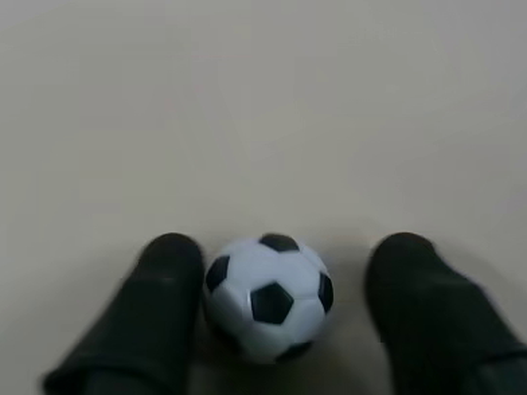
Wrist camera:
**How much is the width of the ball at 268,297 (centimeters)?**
Approximately 2.1cm.

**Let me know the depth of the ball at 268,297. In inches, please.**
It's 3.4in away.

